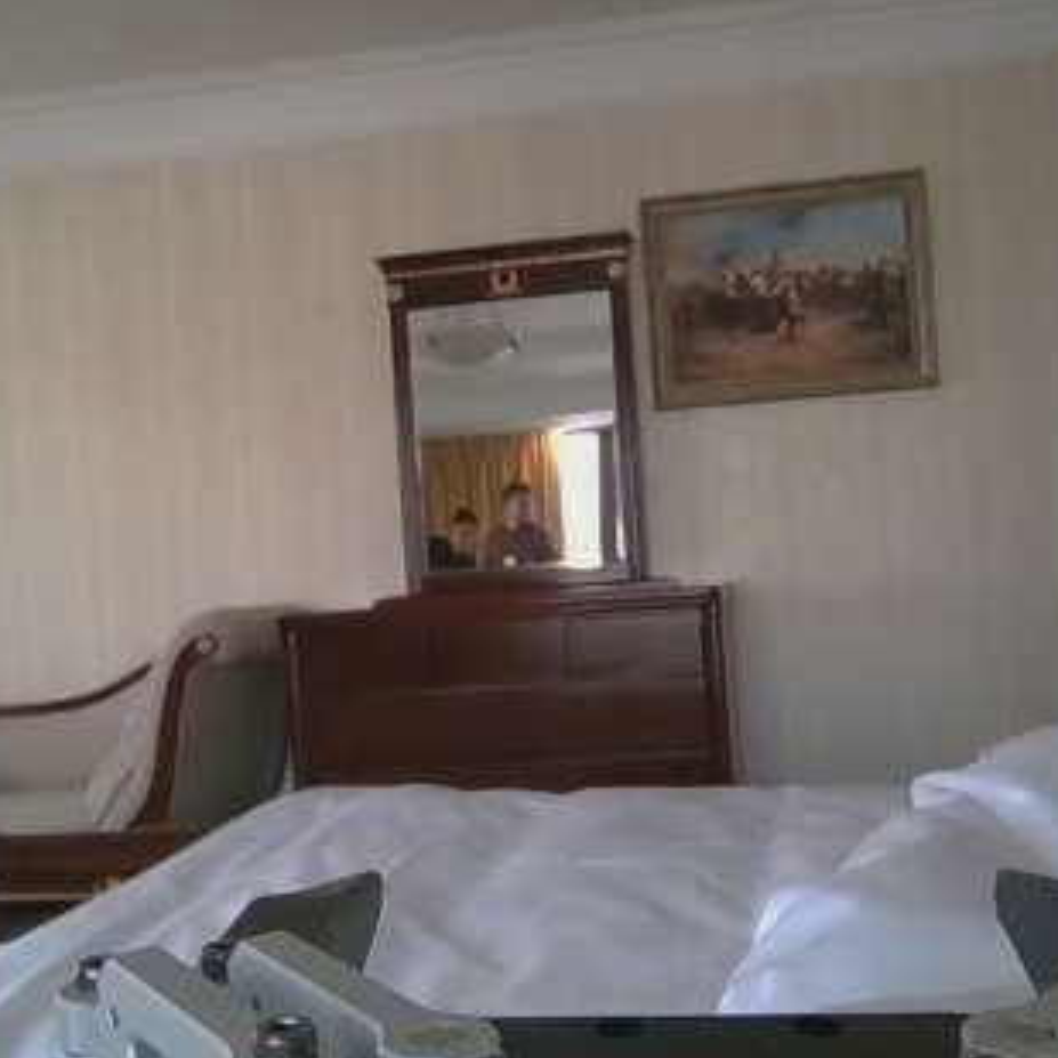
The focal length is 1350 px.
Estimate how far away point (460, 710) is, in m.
3.458
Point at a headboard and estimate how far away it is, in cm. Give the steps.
Pixel: (511, 683)
Edge pixels: (292, 686), (724, 686)
Apparent size = 724 − 292 = 432 px
Real size ≈ 112.5 cm
Distance = focal length × real size ÷ apparent size = 1350 × 112.5 ÷ 432 = 351.6 cm
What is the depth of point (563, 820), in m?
1.624
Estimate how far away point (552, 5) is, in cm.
363.9
